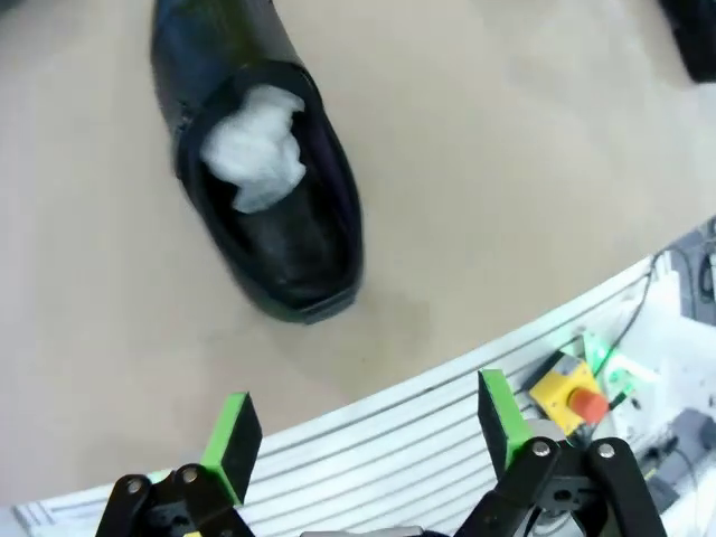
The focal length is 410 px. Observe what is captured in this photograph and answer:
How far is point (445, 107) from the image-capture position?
0.918ft

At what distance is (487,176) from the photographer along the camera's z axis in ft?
0.96

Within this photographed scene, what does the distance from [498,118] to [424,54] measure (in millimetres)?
76

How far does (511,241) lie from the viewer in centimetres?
30.3

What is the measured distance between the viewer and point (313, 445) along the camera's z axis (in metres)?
0.43

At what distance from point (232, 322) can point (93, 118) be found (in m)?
0.17

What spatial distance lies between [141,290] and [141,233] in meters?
0.04

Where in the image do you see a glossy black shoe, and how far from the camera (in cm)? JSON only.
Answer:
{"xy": [270, 190], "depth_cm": 19.9}

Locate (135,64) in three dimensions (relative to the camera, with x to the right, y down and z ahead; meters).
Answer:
(-0.156, -0.146, 0.225)

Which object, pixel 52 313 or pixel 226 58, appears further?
pixel 52 313

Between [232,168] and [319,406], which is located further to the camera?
[319,406]

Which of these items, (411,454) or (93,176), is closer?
(93,176)

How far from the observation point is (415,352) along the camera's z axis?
294 millimetres

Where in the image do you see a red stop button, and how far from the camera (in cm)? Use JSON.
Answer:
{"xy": [590, 407], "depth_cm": 40.3}

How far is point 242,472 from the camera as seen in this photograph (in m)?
0.12

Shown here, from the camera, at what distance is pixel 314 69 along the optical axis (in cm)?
25.6

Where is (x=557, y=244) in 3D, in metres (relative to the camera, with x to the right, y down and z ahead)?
(0.165, -0.026, 0.315)

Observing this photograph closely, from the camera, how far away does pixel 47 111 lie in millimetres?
212

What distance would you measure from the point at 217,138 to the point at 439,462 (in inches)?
17.98
